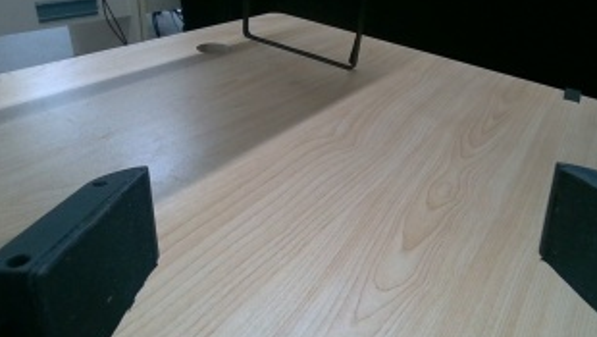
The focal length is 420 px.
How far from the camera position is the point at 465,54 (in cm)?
121.4

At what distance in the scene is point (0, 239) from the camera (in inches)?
11.90

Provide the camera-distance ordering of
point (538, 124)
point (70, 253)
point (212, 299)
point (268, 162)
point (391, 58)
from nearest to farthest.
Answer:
1. point (70, 253)
2. point (212, 299)
3. point (268, 162)
4. point (538, 124)
5. point (391, 58)

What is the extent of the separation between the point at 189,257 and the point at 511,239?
26.1 centimetres

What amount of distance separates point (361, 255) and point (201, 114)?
0.272 meters

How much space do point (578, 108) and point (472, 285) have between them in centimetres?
44.8

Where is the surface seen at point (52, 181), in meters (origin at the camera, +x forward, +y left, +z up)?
(0.364, 0.212, -0.011)

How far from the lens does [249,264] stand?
11.94 inches

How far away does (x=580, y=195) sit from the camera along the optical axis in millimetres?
84

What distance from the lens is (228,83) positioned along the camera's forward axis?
58.3 cm

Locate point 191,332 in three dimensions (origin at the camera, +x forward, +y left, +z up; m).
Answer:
(0.253, 0.064, -0.097)

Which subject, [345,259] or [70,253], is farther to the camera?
[345,259]

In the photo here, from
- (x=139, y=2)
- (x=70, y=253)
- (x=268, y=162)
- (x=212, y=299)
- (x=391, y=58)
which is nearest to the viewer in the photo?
(x=70, y=253)

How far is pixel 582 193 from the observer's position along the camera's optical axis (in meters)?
0.083

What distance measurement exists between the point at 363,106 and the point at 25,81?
431 millimetres

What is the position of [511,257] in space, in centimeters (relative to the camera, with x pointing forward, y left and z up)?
(33.3, -17.0, -7.1)

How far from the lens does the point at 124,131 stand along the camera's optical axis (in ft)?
1.464

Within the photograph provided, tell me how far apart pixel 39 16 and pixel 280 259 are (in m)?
1.600

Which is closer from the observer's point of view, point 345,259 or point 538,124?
point 345,259

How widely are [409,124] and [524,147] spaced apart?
0.138m

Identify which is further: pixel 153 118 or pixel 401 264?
pixel 153 118

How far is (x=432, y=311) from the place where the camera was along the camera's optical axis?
0.925 feet

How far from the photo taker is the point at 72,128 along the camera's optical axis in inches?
17.49
